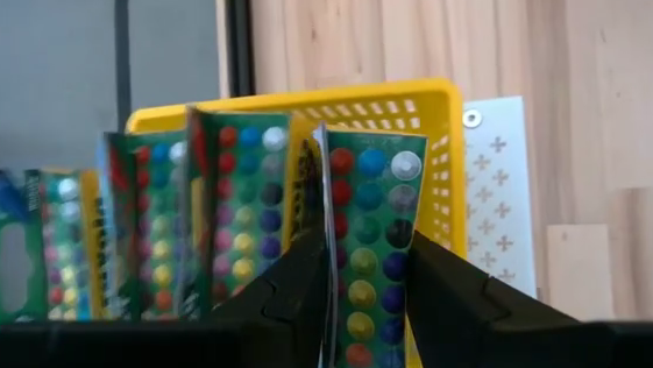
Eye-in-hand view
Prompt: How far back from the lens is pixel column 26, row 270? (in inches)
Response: 5.3in

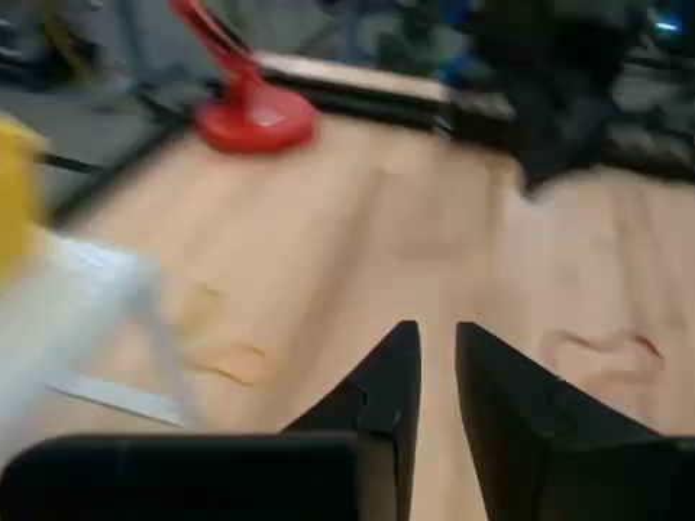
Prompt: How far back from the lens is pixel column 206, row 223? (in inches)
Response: 18.8in

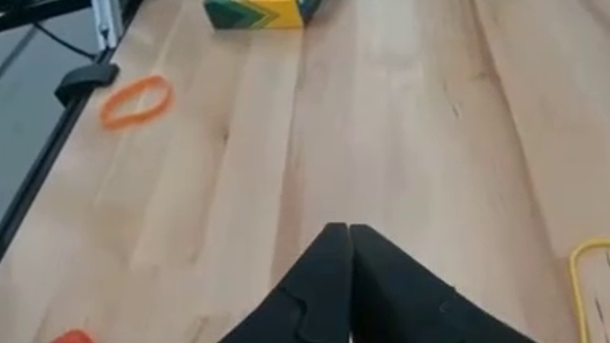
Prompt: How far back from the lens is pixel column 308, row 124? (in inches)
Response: 13.8in

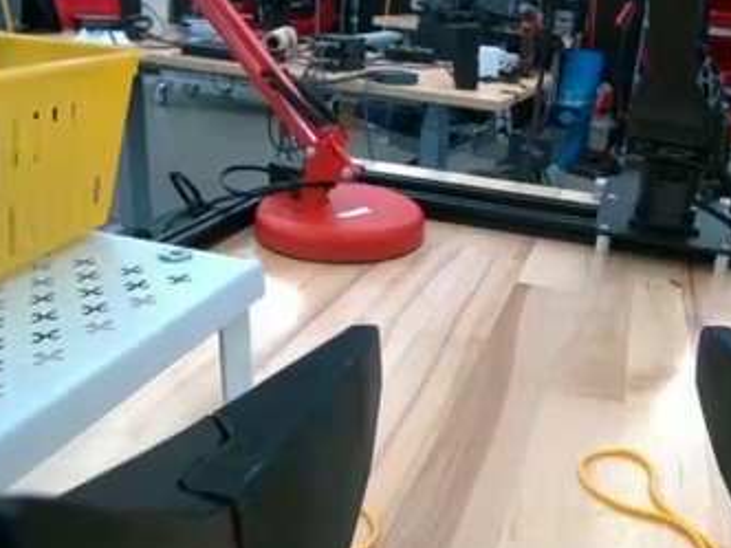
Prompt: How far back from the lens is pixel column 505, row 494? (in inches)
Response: 13.2in

